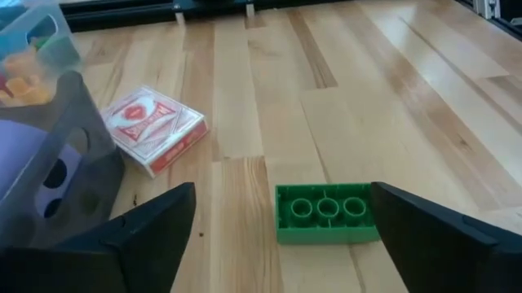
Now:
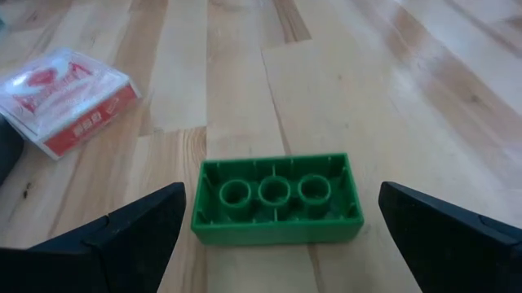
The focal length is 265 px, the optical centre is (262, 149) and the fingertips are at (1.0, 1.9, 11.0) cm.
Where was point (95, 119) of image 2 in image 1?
[179, 148]
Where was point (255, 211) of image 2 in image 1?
[314, 220]
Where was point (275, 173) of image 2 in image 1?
[325, 195]
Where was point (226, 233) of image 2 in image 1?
[296, 234]
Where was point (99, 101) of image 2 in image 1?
[183, 134]
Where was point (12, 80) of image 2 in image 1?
[112, 113]
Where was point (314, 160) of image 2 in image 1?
[353, 187]
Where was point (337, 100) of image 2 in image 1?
[361, 139]
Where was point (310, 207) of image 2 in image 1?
[352, 219]
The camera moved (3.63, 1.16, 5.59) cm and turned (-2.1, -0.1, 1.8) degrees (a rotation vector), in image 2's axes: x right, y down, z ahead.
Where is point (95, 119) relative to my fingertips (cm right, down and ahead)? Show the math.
In image 1: (179, 148)
Lens distortion: small
Without the rotation = (179, 148) rotated by (2.1, 0.1, -1.8) degrees = (179, 141)
Parallax in x = 179 - 95 = 84 px
Pixels from centre = 179 - 262 = -83 px
Depth = (focal length × move right - pixels from centre × move ahead) / parallax = (265 × 3.63 - (-83) × 5.59) / 84 = (961.95 - (-463.97)) / 84 = 1425.92 / 84 = 17.0 cm
Right of the camera ≈ -10.9 cm
Down from the camera ≈ -1.9 cm
Offset = (right, down, depth) - fingertips = (-10.9, -1.9, 17.0) - (1.0, 1.9, 11.0) = (-11.9, -3.8, 6.0) cm
If I closed now, would that point be between the fingertips? no
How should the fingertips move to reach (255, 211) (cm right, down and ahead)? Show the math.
In image 1: (314, 220)
Lens distortion: small
Without the rotation = (314, 220) rotated by (2.1, 0.1, -1.8) degrees = (316, 208)
Parallax in x = 316 - 255 = 61 px
Pixels from centre = 316 - 262 = 54 px
Depth = (focal length × move right - pixels from centre × move ahead) / parallax = (265 × 3.63 - 54 × 5.59) / 61 = (961.95 - 301.86) / 61 = 660.09 / 61 = 10.8 cm
Right of the camera = (x - centre x) × depth / focal length = (255 - 262) × 10.8 / 265 = -0.3 cm
Down from the camera = (y - centre y) × depth / focal length = (211 - 149) × 10.8 / 265 = 2.5 cm
Offset = (right, down, depth) - fingertips = (-0.3, 2.5, 10.8) - (1.0, 1.9, 11.0) = (-1.3, 0.6, -0.2) cm
If I closed now, would that point be between the fingertips? yes
